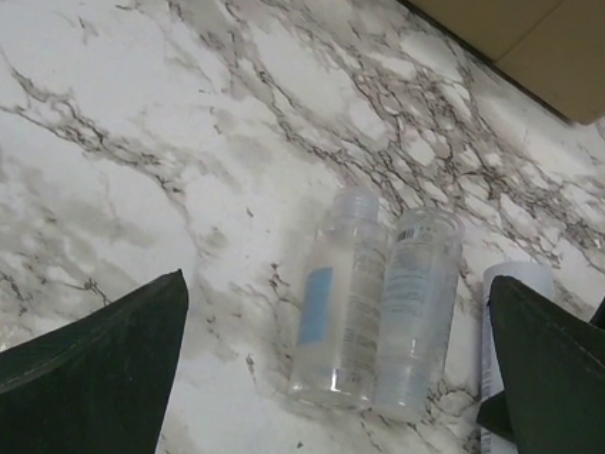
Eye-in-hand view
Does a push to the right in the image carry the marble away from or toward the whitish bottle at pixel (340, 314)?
toward
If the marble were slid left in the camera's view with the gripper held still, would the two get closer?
no
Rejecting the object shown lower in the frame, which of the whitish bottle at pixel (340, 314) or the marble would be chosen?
the marble
